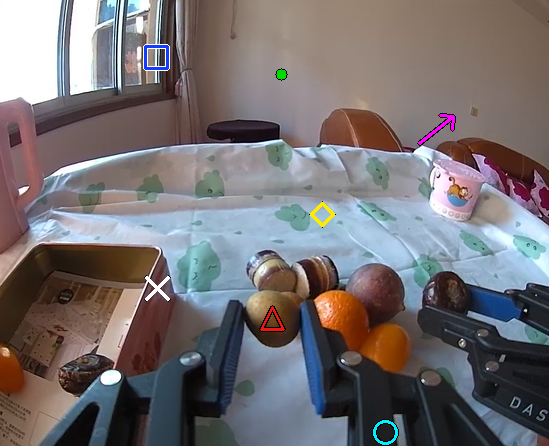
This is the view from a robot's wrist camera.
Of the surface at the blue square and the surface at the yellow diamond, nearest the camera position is the surface at the yellow diamond.
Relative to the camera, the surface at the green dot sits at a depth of 2179 mm.
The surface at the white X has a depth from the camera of 167 mm.
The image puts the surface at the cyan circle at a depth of 44 mm.
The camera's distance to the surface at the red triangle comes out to 106 mm.
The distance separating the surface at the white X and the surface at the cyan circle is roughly 164 mm.
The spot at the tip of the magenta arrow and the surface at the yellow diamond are 2721 mm apart.
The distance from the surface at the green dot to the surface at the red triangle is 2512 mm.
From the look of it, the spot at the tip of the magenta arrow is 2104 mm from the camera.
